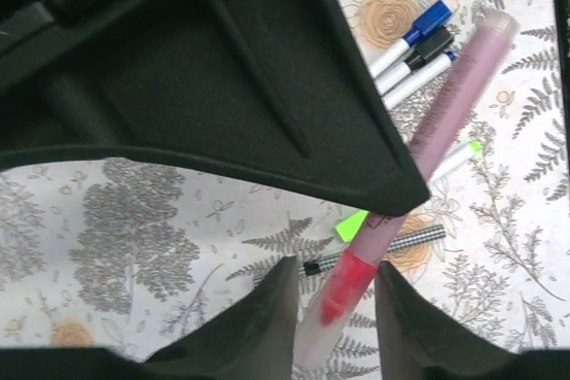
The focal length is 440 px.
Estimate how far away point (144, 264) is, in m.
0.302
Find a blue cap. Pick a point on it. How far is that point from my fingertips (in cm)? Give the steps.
Where the fingertips would meet: pixel (338, 267), depth ~ 14.9 cm
Blue cap: pixel (434, 16), depth ~ 27.7 cm
Ahead = object depth - fingertip depth = 27.7 - 14.9 = 12.8 cm
Right of the fingertips ~ 5.9 cm
Down from the fingertips ~ -14.1 cm
Straight-line distance = sqrt(ahead**2 + right**2 + down**2) = sqrt(12.8**2 + 5.9**2 + (-14.1)**2) = 19.9 cm
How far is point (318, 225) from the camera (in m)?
0.296
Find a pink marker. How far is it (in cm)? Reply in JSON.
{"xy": [319, 330], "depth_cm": 13.7}
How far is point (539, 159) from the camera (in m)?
0.289
